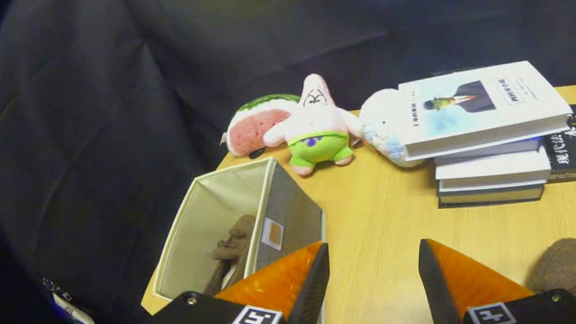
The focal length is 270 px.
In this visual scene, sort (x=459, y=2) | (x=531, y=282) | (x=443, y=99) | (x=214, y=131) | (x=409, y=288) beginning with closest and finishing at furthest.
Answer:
(x=531, y=282) < (x=409, y=288) < (x=443, y=99) < (x=459, y=2) < (x=214, y=131)

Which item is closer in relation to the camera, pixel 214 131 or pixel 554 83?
pixel 554 83

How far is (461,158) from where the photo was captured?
1.078ft

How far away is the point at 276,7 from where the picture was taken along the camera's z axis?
61.9 centimetres

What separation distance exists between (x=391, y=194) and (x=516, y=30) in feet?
1.676

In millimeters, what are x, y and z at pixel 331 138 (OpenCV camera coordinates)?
(87, -54, 534)

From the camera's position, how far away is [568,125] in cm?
27.3

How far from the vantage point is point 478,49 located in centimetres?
45.7

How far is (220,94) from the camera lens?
964 millimetres

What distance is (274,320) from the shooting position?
0.251ft

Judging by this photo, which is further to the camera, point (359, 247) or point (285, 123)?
point (285, 123)

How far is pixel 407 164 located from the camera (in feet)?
1.456

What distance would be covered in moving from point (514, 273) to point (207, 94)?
1.077m

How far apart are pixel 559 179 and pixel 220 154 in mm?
1216

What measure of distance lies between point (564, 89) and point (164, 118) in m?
1.367

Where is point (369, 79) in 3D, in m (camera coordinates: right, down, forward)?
(0.208, -0.251, 0.663)

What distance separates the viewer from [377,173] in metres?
0.501

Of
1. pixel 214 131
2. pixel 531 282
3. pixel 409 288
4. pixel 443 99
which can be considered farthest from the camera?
pixel 214 131

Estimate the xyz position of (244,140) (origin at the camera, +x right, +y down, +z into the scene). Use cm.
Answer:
(-12.4, -6.4, 74.9)

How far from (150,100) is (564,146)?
129.6 centimetres

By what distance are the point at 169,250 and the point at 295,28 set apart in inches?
25.50

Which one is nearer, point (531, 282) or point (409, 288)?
point (531, 282)

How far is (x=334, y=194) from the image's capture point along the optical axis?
52.3 cm
